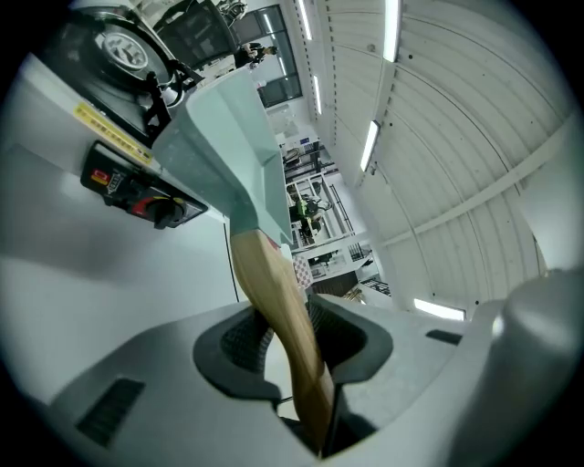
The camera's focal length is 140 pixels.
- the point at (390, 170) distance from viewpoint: 2.24 m
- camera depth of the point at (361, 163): 2.55 m
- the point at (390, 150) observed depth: 1.98 m
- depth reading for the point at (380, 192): 2.83 m
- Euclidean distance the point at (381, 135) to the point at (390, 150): 0.33 m
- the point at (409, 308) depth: 2.61 m
